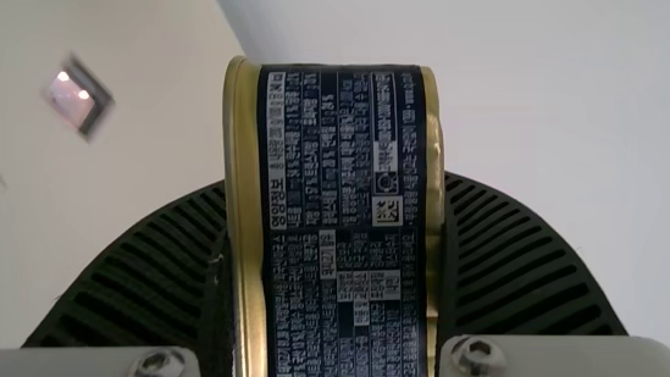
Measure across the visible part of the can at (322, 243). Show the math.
Real span ≈ 4.5 cm
Endpoints: (232, 248), (439, 238)
Span in pixels = √((439 - 232)² + (248 - 238)²) = 207 px
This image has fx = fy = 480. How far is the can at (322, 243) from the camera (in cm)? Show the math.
Distance = focal length × real span / span in pixels = 480 × 4.5 / 207 = 10.4 cm
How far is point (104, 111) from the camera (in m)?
0.46
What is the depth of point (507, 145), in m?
0.76
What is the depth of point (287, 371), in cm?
10.6
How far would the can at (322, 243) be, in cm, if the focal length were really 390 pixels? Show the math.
Distance = focal length × real span / span in pixels = 390 × 4.5 / 207 = 8.5 cm
